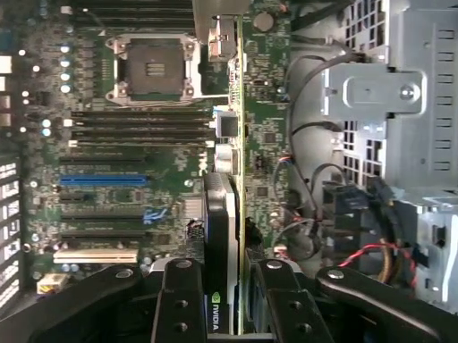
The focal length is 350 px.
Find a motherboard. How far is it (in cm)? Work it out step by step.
Pixel: (146, 138)
Edge pixels: (12, 133), (284, 133)
Apparent size = 284 − 12 = 272 px
Physical size ≈ 28.7 cm
Distance = focal length × physical size / apparent size = 350 × 28.7 / 272 = 36.9 cm
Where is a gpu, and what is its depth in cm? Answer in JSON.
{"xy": [234, 181], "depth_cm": 14.6}
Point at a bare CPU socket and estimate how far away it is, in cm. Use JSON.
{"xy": [153, 68], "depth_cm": 37.0}
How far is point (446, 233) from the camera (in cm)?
29.4
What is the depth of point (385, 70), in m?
0.300
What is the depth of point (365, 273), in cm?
30.9
